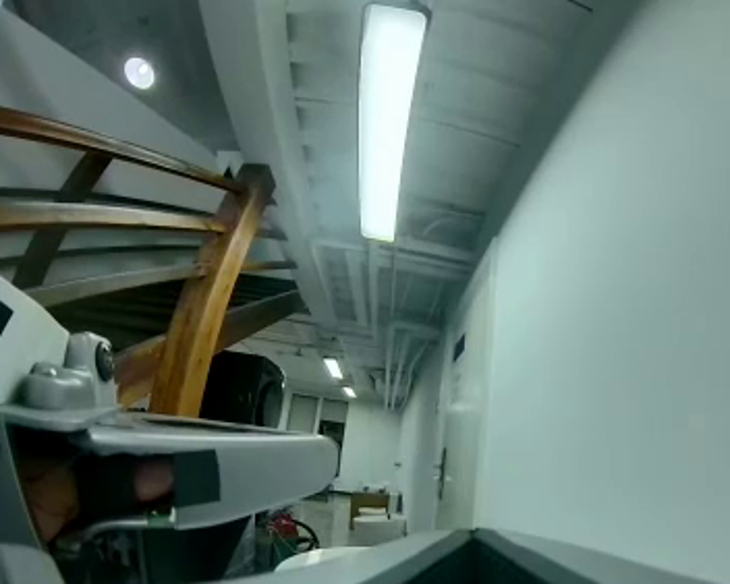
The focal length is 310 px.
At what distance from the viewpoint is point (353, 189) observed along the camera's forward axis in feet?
5.037

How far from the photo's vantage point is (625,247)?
422 mm

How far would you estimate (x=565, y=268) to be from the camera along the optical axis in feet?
2.074

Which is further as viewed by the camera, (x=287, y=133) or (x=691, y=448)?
(x=287, y=133)

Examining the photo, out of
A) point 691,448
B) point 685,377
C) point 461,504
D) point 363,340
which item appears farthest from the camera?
point 363,340

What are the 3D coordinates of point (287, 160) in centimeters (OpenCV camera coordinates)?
(-32.0, -52.1, 131.6)

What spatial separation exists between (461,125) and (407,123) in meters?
0.306

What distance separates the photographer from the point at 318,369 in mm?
2872

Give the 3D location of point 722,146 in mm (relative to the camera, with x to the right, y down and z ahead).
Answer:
(430, -241, 240)

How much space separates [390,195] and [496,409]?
2.715 feet

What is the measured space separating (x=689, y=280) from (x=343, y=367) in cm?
252.3

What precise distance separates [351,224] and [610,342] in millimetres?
1461

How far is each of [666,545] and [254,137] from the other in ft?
5.221

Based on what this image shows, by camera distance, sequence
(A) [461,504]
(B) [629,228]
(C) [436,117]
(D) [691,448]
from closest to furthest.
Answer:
(D) [691,448]
(B) [629,228]
(A) [461,504]
(C) [436,117]

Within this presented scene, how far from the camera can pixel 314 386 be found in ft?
9.264

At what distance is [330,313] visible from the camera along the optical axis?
2150mm

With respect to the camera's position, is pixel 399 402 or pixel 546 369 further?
pixel 399 402

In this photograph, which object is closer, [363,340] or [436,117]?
[436,117]

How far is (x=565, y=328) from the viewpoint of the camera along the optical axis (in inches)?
22.00

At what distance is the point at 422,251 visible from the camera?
5.339ft

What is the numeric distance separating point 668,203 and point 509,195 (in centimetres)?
91.1

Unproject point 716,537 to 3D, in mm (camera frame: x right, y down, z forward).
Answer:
(304, 210, 102)

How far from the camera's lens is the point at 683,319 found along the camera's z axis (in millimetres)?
251
